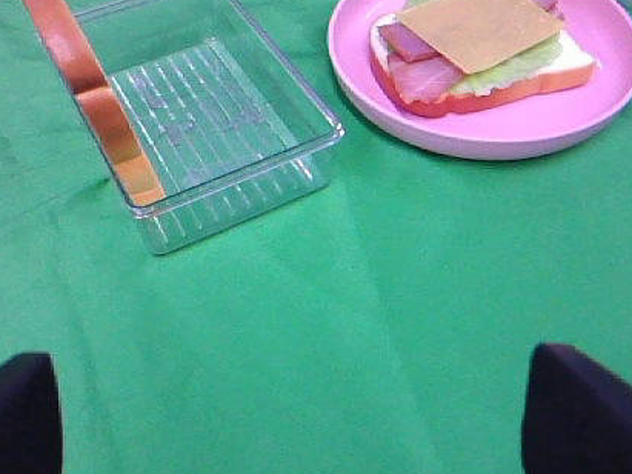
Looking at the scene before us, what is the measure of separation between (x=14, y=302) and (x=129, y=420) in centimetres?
10.2

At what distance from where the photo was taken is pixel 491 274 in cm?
43.4

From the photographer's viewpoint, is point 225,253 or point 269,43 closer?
point 225,253

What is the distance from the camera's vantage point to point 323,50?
55.8 centimetres

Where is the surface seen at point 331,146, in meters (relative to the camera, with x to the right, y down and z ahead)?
(0.009, -0.052, 0.438)

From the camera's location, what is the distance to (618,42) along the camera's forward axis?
1.725 ft

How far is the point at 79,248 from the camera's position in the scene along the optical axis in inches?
17.51

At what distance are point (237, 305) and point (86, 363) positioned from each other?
85 mm

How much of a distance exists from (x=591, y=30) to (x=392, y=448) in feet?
1.126

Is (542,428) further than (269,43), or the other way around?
(269,43)

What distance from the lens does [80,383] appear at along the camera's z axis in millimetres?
391

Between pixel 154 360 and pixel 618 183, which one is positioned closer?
pixel 154 360

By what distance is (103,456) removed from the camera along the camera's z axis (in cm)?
36.8

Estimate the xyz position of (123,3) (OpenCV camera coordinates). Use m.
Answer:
(-0.134, -0.163, 0.520)

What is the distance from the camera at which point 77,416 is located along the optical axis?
38.0cm

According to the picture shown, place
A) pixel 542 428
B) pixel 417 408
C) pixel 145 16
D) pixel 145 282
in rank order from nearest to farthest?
pixel 542 428
pixel 417 408
pixel 145 282
pixel 145 16

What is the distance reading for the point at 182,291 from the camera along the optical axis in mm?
426

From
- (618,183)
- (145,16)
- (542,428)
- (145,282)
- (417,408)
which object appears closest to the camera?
(542,428)

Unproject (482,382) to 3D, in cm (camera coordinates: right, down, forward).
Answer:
(8.4, 7.3, 39.3)

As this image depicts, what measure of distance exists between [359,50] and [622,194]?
7.90 inches

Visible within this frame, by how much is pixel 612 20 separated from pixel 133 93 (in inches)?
13.40

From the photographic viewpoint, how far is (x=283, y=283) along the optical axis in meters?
0.429

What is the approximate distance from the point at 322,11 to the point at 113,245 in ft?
0.861
